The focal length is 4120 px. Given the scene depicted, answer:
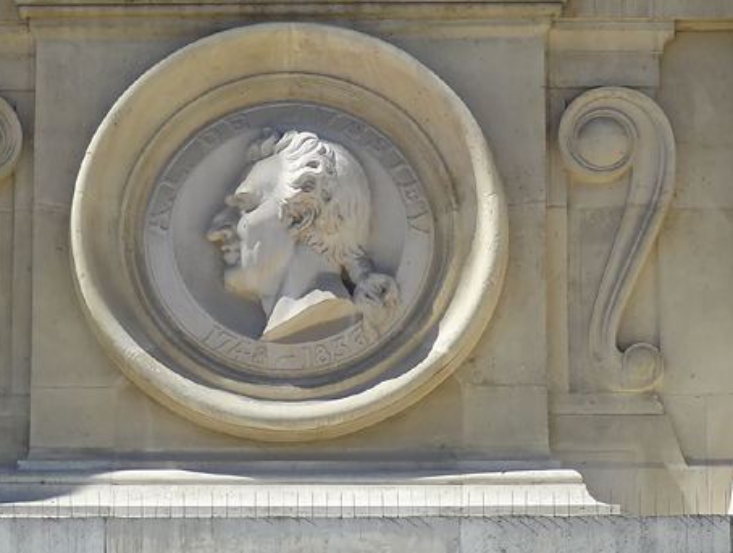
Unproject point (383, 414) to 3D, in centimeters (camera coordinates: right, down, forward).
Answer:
(12, 97, 2913)

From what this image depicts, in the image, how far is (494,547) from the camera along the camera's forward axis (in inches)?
1060

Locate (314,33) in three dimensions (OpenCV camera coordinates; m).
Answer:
(-0.38, -1.76, 29.78)

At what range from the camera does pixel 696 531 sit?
26855mm

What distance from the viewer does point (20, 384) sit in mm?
29563

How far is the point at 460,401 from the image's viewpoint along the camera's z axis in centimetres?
2931

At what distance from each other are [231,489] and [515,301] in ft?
8.24

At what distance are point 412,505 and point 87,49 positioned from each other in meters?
4.30

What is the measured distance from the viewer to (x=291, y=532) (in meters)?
27.0

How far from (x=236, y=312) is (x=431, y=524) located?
315cm

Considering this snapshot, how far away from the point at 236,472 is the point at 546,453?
2.19 metres

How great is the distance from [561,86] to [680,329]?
1.99 m

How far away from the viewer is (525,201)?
29693mm

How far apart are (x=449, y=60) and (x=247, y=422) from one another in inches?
122

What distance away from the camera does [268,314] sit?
29402mm

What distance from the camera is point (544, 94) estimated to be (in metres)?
29.9

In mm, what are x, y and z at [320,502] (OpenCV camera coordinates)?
(-318, 1556, 28499)

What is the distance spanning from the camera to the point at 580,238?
29.8 metres
